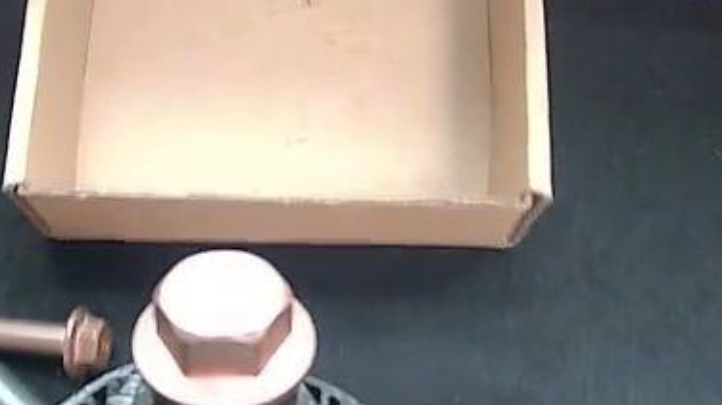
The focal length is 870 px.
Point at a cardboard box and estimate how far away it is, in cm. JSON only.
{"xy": [283, 43], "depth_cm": 31.3}
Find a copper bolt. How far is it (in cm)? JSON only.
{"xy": [79, 340], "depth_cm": 27.3}
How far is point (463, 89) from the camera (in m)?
0.299
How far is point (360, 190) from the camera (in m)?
0.290
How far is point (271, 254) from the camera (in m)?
0.292
